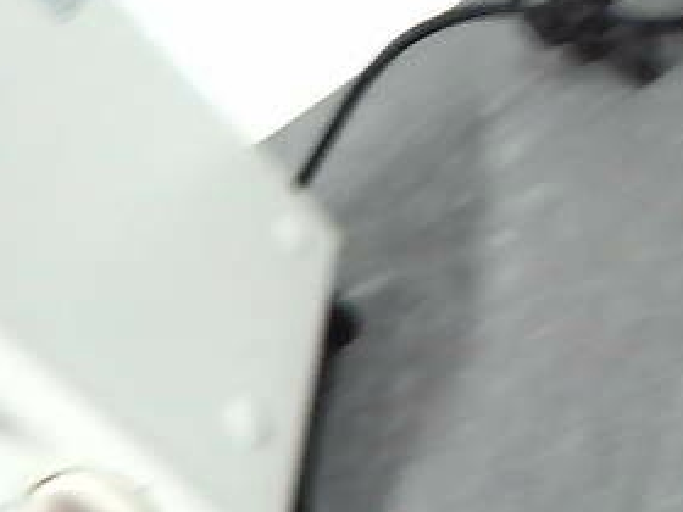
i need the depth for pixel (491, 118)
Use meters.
roughly 0.518 meters
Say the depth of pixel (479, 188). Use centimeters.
roughly 46.9 centimeters
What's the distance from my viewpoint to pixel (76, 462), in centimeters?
roughly 27.8 centimeters
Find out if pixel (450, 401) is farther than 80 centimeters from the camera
no
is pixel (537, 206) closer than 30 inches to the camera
yes
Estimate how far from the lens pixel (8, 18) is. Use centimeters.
roughly 31.7 centimeters
